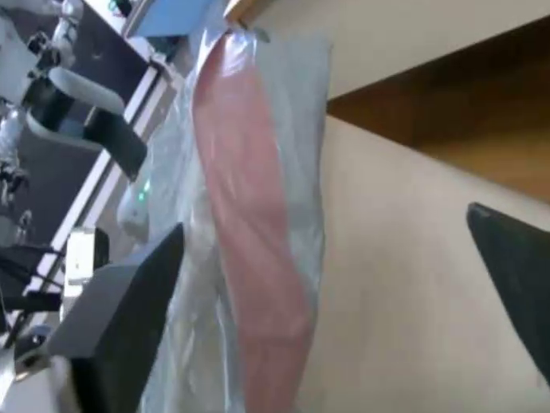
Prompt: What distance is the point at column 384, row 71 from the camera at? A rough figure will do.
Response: around 48cm

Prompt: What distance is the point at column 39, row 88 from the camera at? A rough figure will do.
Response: around 188cm

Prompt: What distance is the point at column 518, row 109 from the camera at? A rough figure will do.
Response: around 54cm

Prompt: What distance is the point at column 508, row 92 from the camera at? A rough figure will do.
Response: around 57cm

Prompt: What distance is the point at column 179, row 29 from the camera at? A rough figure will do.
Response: around 466cm

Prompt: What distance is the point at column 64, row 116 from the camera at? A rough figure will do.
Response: around 198cm

